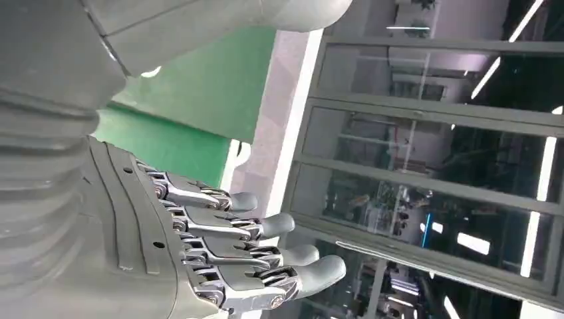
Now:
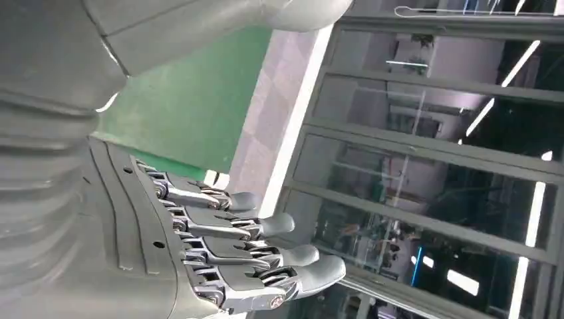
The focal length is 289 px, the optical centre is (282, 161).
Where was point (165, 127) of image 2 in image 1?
[192, 96]
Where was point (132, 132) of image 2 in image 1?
[164, 101]
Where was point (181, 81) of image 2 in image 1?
[204, 49]
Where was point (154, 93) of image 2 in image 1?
[181, 61]
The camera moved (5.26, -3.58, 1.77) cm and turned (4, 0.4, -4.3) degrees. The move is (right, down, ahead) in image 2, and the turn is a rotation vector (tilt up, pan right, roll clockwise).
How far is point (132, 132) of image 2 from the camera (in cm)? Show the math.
Same point in image 1: (164, 101)
Lens distortion: small
With the camera's turn undone = (164, 101) rotated by (-4, -0.4, 4.3) degrees = (167, 113)
Shift in x = 167 - 132 = 35 px
Pixels from centre = 167 - 282 = -115 px
Depth = (focal length · move right - pixels from centre · move ahead) / shift = (289 · 5.26 - (-115) · 1.77) / 35 = (1520.14 - (-203.55)) / 35 = 1723.69 / 35 = 49.2 cm
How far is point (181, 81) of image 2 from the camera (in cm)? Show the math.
Same point in image 1: (204, 49)
Lens distortion: small
With the camera's turn undone = (204, 49) rotated by (-4, -0.4, 4.3) degrees = (211, 66)
Shift in x = 211 - 181 = 30 px
Pixels from centre = 211 - 282 = -71 px
Depth = (focal length · move right - pixels from centre · move ahead) / shift = (289 · 5.26 - (-71) · 1.77) / 30 = (1520.14 - (-125.67)) / 30 = 1645.81 / 30 = 54.9 cm
